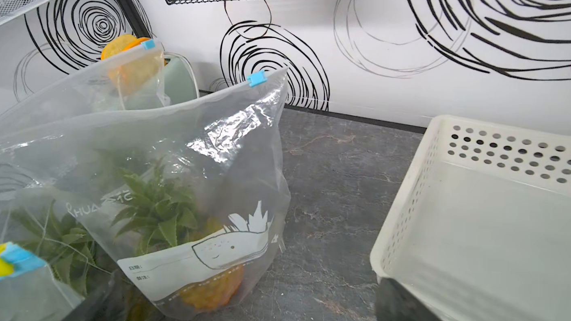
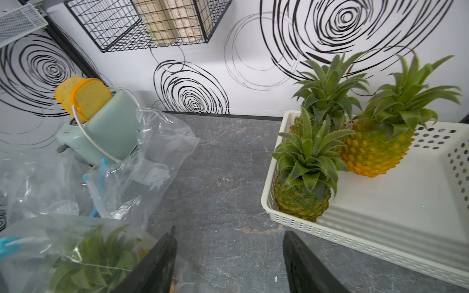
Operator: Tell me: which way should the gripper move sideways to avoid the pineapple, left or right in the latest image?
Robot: Left.
